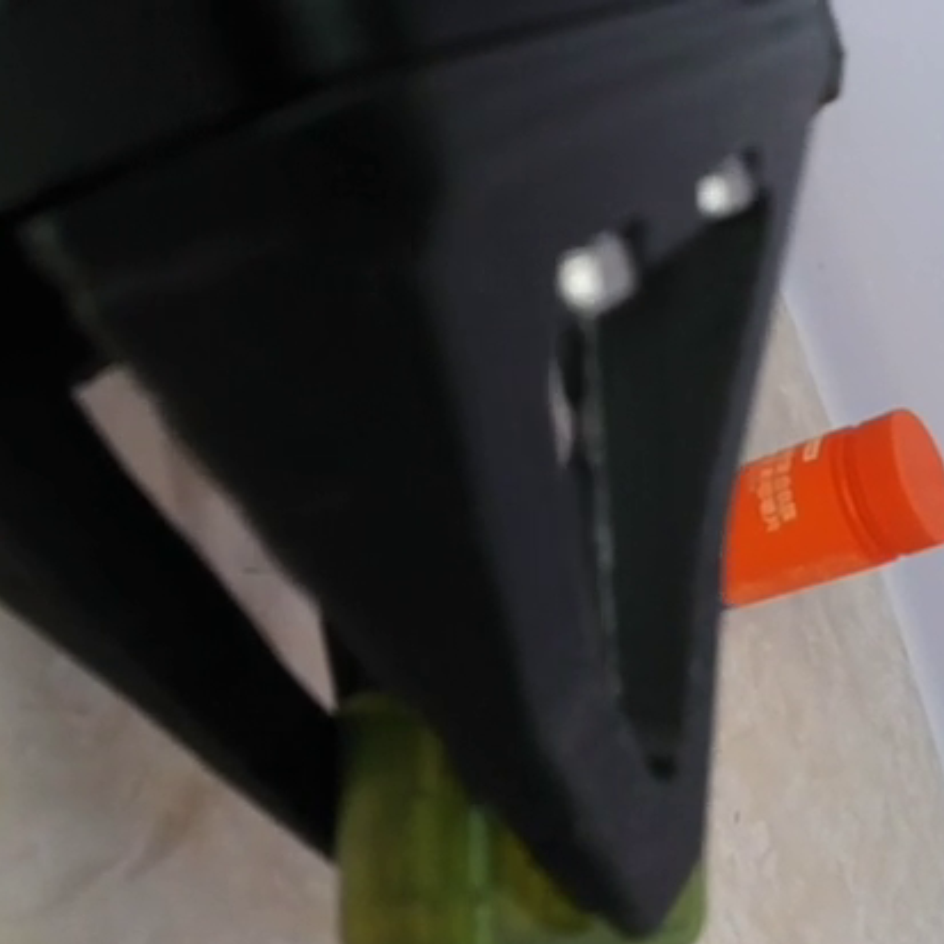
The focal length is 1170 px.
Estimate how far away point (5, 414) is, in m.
0.083
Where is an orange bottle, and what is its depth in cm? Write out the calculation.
Position in the image: (837, 504)
Edge pixels: (804, 444), (849, 574)
Size in pixels = √((849 - 804)² + (574 - 444)²) = 138 px
Real size ≈ 5.0 cm
Depth = focal length · real size / size in pixels = 1170 · 5.0 / 138 = 42.4 cm
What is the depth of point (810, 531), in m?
0.406
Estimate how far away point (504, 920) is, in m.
0.093
